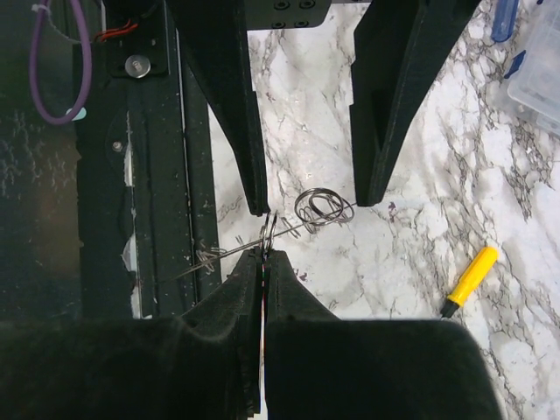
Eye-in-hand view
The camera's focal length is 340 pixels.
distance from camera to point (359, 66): 5 inches
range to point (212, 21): 3 inches
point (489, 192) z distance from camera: 17 inches
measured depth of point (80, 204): 15 inches
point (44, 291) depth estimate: 15 inches
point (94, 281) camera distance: 15 inches
